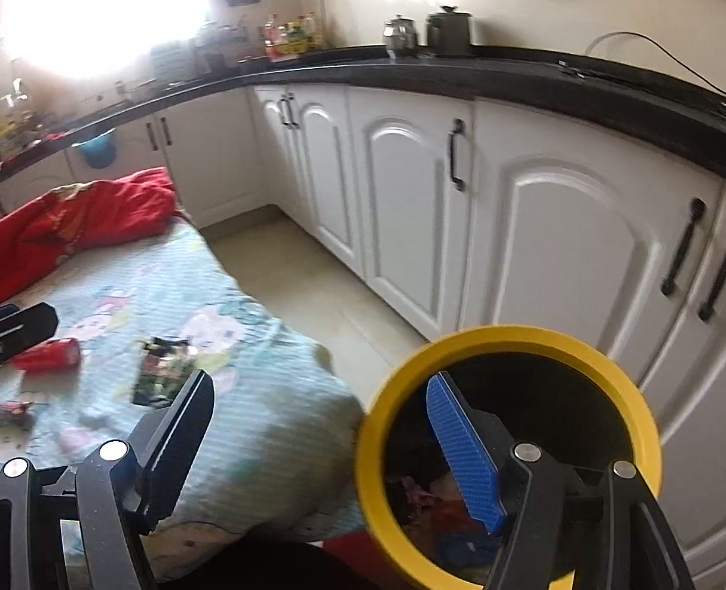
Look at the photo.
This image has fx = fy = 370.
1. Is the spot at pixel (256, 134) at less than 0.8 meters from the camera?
no
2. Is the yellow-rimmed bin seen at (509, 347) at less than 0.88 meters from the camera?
yes
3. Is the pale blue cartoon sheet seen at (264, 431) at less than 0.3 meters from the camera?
yes
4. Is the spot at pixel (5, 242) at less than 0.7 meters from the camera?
yes
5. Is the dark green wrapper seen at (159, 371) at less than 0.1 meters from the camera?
no
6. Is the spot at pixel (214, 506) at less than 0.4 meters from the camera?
yes
